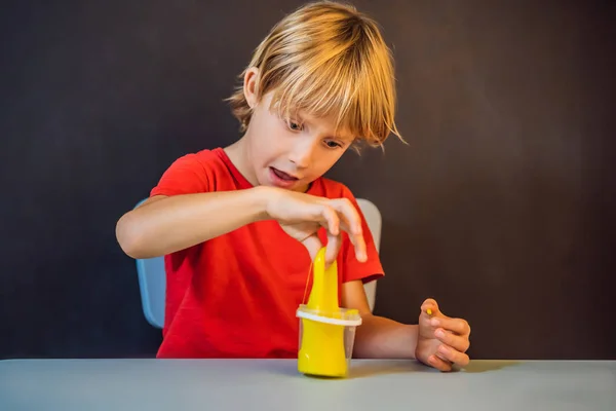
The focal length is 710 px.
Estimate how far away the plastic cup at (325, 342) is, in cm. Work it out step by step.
Endpoints: (339, 308), (339, 377)
True size ≈ 7.9 cm
Size in the image = 377 - 308 = 69 px
Distance from the camera = focal length · true size / size in the image = 710 · 7.9 / 69 = 81.3 cm
